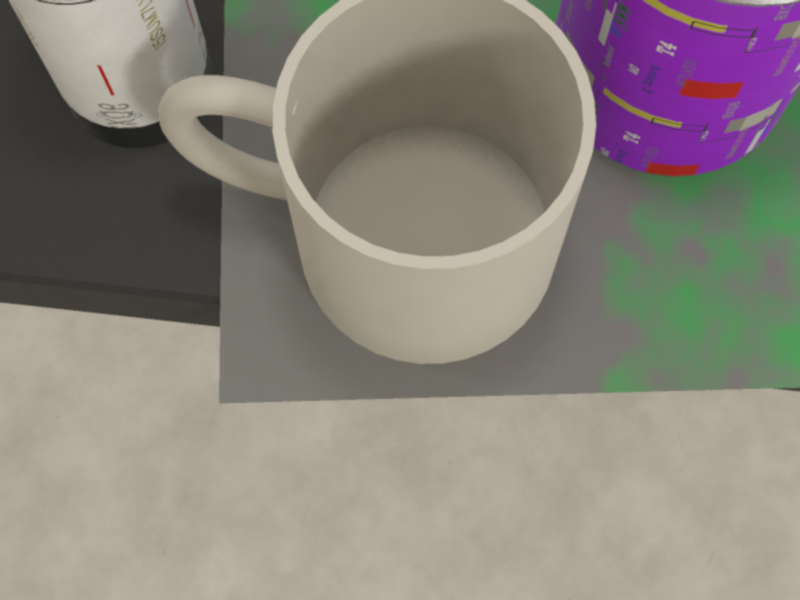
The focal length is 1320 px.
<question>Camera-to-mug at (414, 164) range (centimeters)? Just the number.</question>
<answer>40.3</answer>
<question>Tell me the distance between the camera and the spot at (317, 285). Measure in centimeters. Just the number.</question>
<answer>36.9</answer>
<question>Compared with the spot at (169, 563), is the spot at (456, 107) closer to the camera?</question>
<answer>yes</answer>
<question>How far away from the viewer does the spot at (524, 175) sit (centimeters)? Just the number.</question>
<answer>40.1</answer>
